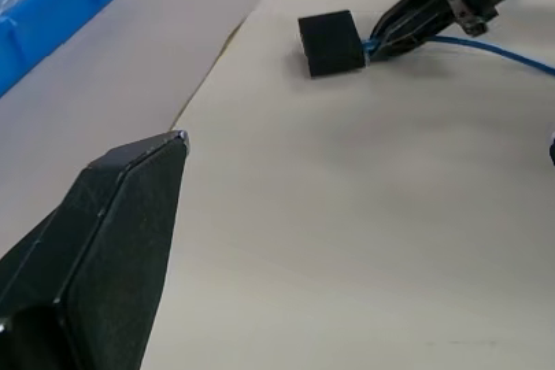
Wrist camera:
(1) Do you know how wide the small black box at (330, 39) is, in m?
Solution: 0.044 m
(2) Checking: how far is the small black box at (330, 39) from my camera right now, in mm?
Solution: 429 mm
